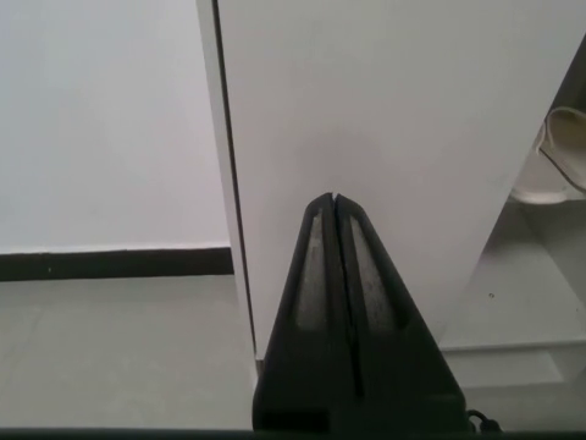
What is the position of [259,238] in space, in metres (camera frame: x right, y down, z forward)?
(-0.032, 0.018, 0.374)

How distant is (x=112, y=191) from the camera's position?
2.305ft

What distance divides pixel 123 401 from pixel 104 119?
1.480ft

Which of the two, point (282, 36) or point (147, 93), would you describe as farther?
point (147, 93)

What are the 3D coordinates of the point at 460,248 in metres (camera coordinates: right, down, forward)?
(0.173, 0.030, 0.412)

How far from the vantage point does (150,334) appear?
0.744 metres

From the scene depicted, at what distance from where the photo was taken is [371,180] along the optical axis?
1.122 feet

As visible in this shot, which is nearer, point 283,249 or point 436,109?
point 436,109

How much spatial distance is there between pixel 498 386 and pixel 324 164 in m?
0.589

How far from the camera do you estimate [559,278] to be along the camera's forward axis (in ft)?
2.148

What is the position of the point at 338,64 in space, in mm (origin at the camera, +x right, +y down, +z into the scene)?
(31, -105, 273)

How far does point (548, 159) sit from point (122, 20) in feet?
1.870

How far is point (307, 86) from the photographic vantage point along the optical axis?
0.281m

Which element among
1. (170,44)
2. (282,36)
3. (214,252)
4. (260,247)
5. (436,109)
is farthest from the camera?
(214,252)

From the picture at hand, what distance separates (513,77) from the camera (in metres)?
0.290

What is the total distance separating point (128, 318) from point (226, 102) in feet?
2.016

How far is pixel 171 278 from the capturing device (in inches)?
32.94

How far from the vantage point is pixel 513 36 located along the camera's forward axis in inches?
10.61

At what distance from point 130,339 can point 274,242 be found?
19.43 inches

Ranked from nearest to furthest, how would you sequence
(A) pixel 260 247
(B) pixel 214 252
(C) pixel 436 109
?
1. (C) pixel 436 109
2. (A) pixel 260 247
3. (B) pixel 214 252

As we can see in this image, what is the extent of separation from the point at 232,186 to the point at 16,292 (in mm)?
719

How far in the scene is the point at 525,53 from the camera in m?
0.278

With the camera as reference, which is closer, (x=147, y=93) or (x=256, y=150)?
(x=256, y=150)
